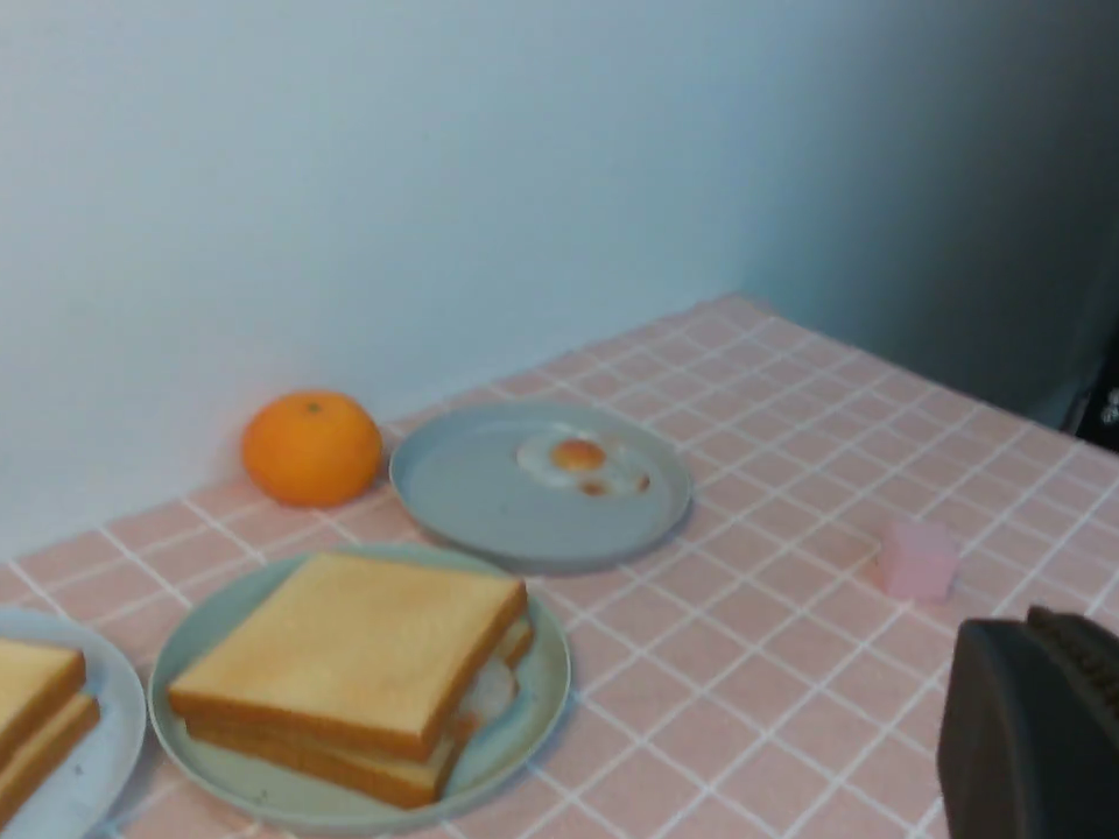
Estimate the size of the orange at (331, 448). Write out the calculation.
Real size ≈ 8.0 cm
Edge pixels: (241, 448), (381, 448)
Size in the image = 381 - 241 = 140 px
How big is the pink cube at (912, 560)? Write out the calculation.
Real size ≈ 4.3 cm
Edge pixels: (879, 557), (957, 565)
Size in the image = √((957 - 879)² + (565 - 557)²) = 78 px
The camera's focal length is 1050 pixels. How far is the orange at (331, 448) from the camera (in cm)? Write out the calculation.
Distance from the camera = focal length × real size / size in the image = 1050 × 8.0 / 140 = 60.0 cm
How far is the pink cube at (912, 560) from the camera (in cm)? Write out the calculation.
Distance from the camera = focal length × real size / size in the image = 1050 × 4.3 / 78 = 57.9 cm
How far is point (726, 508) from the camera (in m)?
0.680
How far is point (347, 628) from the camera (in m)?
0.476
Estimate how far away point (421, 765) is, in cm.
44.1
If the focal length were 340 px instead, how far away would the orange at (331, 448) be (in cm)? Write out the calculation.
Distance from the camera = focal length × real size / size in the image = 340 × 8.0 / 140 = 19.4 cm
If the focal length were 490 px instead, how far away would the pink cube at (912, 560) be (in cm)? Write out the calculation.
Distance from the camera = focal length × real size / size in the image = 490 × 4.3 / 78 = 27.0 cm
